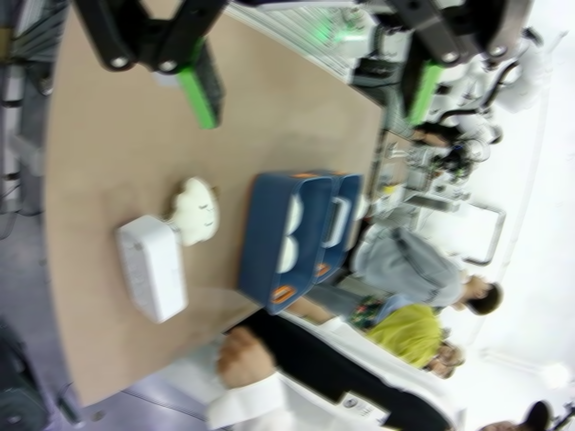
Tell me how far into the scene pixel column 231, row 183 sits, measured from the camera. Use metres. 0.555 m.
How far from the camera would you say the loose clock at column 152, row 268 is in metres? 0.354 m.
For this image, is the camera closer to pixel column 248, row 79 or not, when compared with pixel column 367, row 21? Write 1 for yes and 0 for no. 1
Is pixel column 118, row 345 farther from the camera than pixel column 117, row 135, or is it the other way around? Pixel column 118, row 345.
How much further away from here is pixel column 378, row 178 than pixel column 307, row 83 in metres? 1.445 m.
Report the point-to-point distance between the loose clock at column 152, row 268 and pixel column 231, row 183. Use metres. 0.239 m.
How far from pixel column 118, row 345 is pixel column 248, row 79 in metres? 0.471 m.
